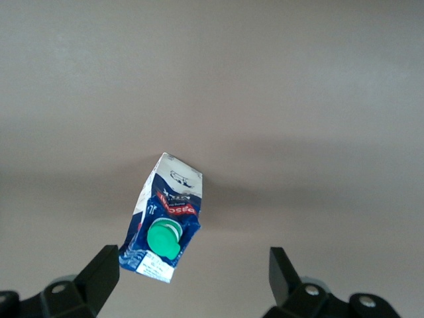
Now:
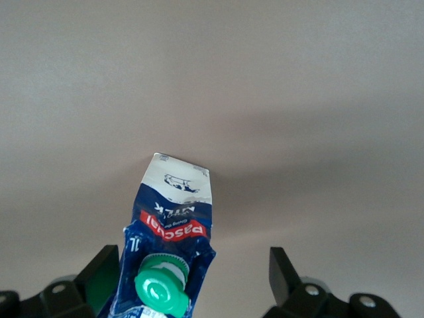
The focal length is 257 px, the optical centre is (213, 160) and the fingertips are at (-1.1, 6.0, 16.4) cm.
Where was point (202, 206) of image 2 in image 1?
[195, 197]
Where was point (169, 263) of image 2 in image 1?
[171, 225]
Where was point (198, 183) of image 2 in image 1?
[193, 182]
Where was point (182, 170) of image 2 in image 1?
[183, 170]
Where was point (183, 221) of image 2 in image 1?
[182, 204]
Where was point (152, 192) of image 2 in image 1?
[162, 181]
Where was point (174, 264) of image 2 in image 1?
[174, 226]
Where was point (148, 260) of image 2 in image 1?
[158, 221]
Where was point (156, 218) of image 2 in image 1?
[165, 198]
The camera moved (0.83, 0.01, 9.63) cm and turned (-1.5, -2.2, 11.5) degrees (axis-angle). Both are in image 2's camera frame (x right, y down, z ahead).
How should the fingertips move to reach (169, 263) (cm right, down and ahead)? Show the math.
Match in image 1: (171, 225)
Lens distortion: small
With the camera's turn undone = (171, 225) rotated by (1.5, 2.2, -11.5) degrees = (194, 224)
Disparity in y = 224 - 263 = -39 px
Pixels from centre = 224 - 160 = 64 px
Depth = (focal length * move down - pixels from centre * move ahead) / disparity = (257 * 0.01 - 64 * 9.63) / (-39) = (2.57 - 616.32) / (-39) = -613.75 / (-39) = 15.7 cm
Right of the camera = (x - centre x) * depth / focal length = (169 - 213) * 15.7 / 257 = -2.7 cm
Down from the camera = (y - centre y) * depth / focal length = (263 - 160) * 15.7 / 257 = 6.3 cm
Offset = (right, down, depth) - fingertips = (-2.7, 6.3, 15.7) - (-1.1, 6.0, 16.4) = (-1.6, 0.3, -0.7) cm
Between the fingers? yes
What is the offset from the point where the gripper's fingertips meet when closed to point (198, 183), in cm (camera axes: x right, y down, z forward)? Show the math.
Match in image 1: (193, 182)
Lens distortion: small
With the camera's turn undone = (193, 182) rotated by (1.5, 2.2, -11.5) degrees = (207, 178)
Disparity in x = 207 - 198 = 9 px, too small to triangulate
Depth ≈ 28.9 cm
Right of the camera = (x - centre x) * depth / focal length = (198 - 213) * 28.9 / 257 = -1.7 cm
Down from the camera = (y - centre y) * depth / focal length = (183 - 160) * 28.9 / 257 = 2.6 cm
Offset = (right, down, depth) - fingertips = (-1.7, 2.6, 28.9) - (-1.1, 6.0, 16.4) = (-0.6, -3.4, 12.5) cm
Between the fingers? no
